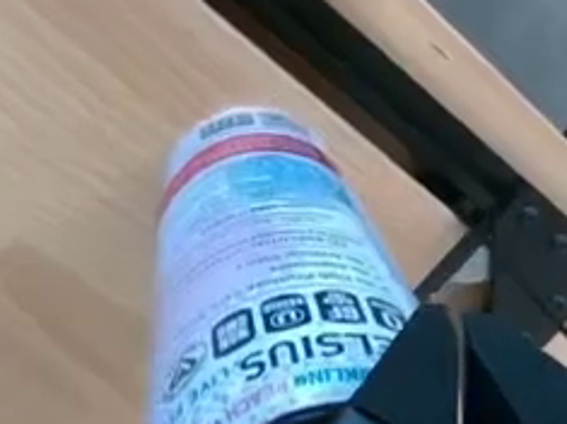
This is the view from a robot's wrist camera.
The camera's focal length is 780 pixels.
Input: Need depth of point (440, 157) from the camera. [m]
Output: Its depth is about 0.281 m.
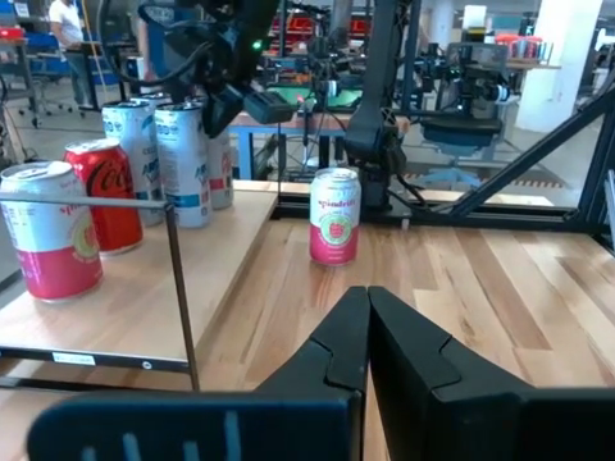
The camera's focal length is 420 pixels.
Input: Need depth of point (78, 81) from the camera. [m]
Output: Its depth is about 4.410 m.
